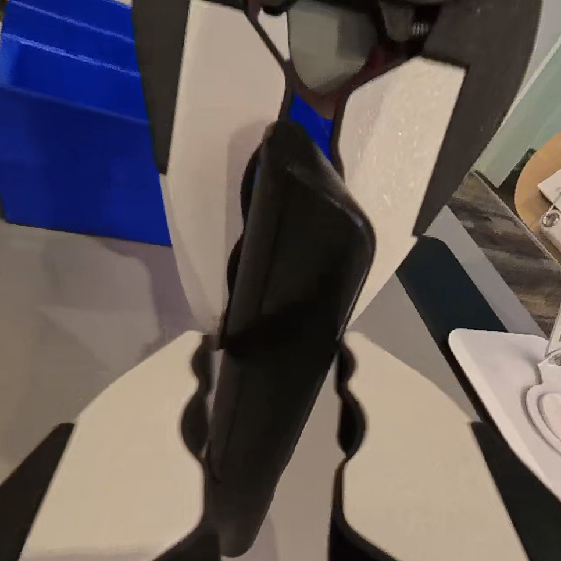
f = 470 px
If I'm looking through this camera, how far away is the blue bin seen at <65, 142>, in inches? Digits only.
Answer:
12.2
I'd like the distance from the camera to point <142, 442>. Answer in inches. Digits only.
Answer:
3.3
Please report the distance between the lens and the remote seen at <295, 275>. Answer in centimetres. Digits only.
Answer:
10.8
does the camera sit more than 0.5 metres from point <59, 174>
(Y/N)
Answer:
N.
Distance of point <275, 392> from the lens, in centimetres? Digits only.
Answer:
12.5
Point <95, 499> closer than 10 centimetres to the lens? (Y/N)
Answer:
Y.
